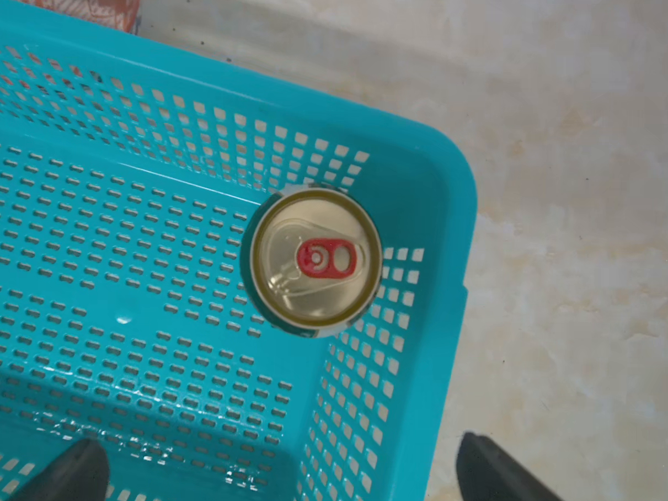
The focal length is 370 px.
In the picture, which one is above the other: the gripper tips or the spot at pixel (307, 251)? the spot at pixel (307, 251)
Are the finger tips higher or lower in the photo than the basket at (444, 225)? lower
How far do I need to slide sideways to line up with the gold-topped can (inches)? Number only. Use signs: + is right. 0.5
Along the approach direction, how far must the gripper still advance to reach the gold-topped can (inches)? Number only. 2.8
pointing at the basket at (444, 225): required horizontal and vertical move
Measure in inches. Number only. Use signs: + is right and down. [2.9, -0.5]
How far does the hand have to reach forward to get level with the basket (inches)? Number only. 3.6
